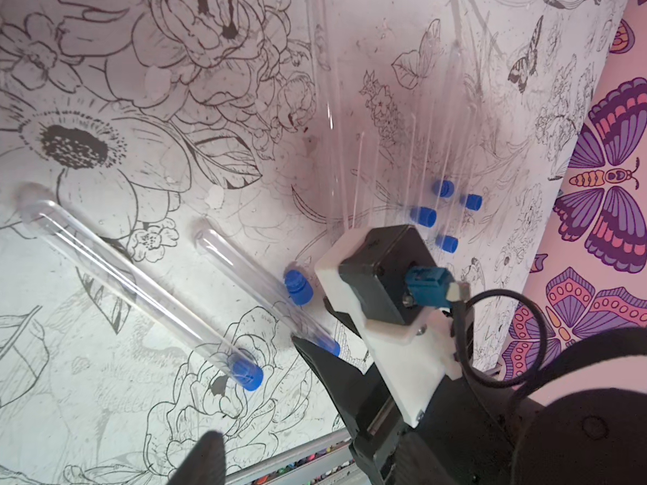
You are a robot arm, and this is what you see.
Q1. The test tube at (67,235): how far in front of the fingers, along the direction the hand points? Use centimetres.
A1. Around 7.6 centimetres

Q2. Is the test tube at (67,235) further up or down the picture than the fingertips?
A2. Up

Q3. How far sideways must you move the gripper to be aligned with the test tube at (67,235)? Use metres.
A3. Left 0.102 metres

